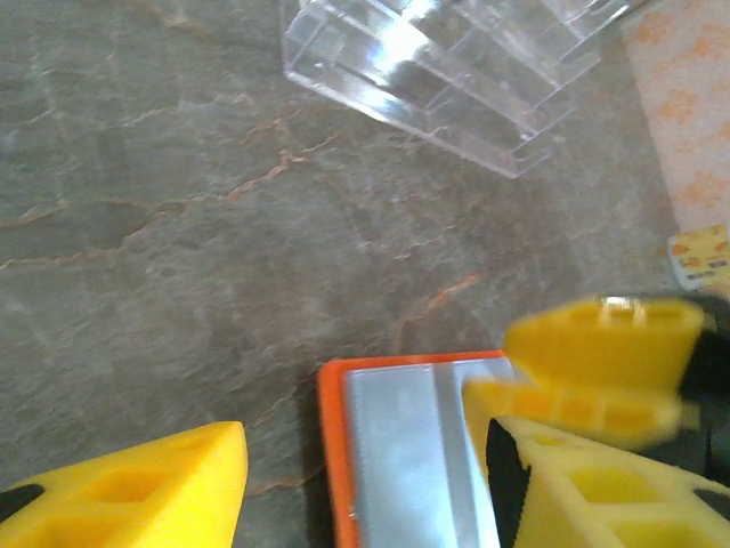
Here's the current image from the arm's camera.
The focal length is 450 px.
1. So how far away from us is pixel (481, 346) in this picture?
25.6 centimeters
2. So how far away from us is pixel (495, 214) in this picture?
30.3 centimeters
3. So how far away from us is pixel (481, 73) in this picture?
27.6 centimeters
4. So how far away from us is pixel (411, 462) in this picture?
17.8 centimeters
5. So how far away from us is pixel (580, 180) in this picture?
42.2 centimeters
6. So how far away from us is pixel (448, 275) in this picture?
25.2 centimeters
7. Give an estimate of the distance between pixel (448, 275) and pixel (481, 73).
12.9 centimeters
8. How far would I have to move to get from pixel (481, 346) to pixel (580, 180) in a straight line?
25.2 centimeters
